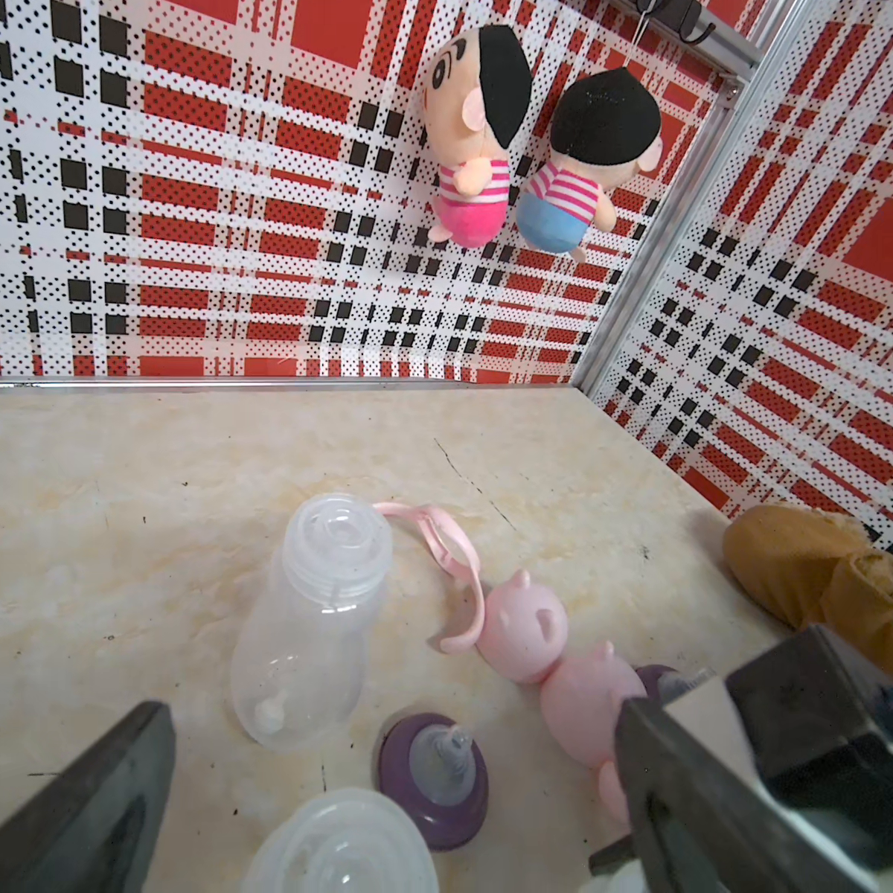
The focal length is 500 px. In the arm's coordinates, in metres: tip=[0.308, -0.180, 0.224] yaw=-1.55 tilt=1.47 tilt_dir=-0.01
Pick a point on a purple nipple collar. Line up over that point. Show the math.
Purple nipple collar: pixel (434, 776)
Spot straight below the gripper: (321, 873)
Error right in the image ~ 0.079 m
Error up in the image ~ 0.088 m
Image right, in the arm's axes = (cos(yaw), sin(yaw)) = (cos(-1.55), sin(-1.55)) = (0.021, -1.000)
Image up, in the arm's axes = (-sin(yaw), cos(yaw)) = (1.000, 0.021)
Move = error right * image right + error up * image up = 0.079 * (0.021, -1.000) + 0.088 * (1.000, 0.021) = (0.090, -0.077) m
New position = tip + move = (0.308, -0.180) + (0.090, -0.077) = (0.398, -0.257) m
Distance to move = sqrt(0.090**2 + (-0.077)**2) = 0.118 m
Lined up before the move (within 0.02 m)? 0.118 >= 0.02, so no
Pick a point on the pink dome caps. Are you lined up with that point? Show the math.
Pink dome caps: pixel (524, 638)
Spot straight below the gripper: (321, 873)
Error right in the image ~ 0.150 m
Error up in the image ~ 0.179 m
Image right, in the arm's axes = (cos(yaw), sin(yaw)) = (cos(-1.55), sin(-1.55)) = (0.021, -1.000)
Image up, in the arm's axes = (-sin(yaw), cos(yaw)) = (1.000, 0.021)
Move = error right * image right + error up * image up = 0.150 * (0.021, -1.000) + 0.179 * (1.000, 0.021) = (0.182, -0.146) m
New position = tip + move = (0.308, -0.180) + (0.182, -0.146) = (0.490, -0.326) m
Distance to move = sqrt(0.182**2 + (-0.146)**2) = 0.233 m
Lined up (within 0.02 m)? 0.233 >= 0.02, so no
